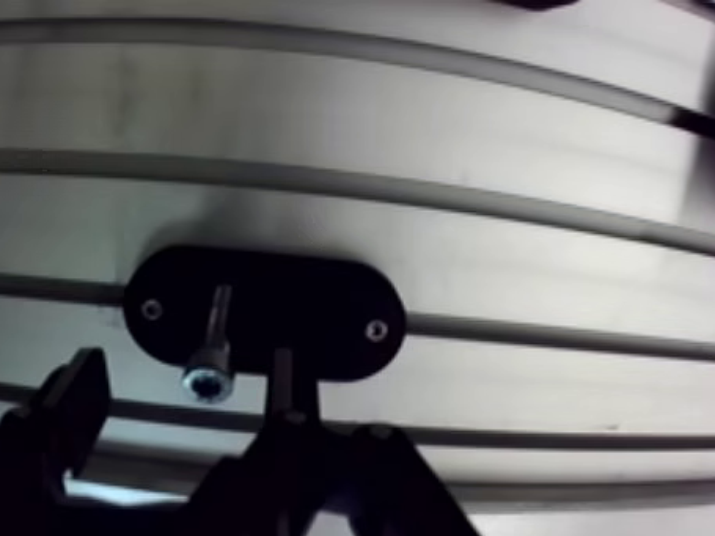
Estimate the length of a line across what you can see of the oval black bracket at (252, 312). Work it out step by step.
Actual size ≈ 10.3 cm
Endpoints: (125, 301), (405, 326)
Apparent size = sqrt((405 - 125)^2 + (326 - 301)^2) = 281 px
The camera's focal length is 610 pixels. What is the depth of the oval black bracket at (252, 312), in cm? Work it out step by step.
Distance from the camera = focal length * actual size / apparent size = 610 * 10.3 / 281 = 22.4 cm
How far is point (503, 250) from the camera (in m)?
0.220
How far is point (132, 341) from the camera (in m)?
0.230
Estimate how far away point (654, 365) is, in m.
0.238
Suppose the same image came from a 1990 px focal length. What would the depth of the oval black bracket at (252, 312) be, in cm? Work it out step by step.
Distance from the camera = focal length * actual size / apparent size = 1990 * 10.3 / 281 = 72.9 cm
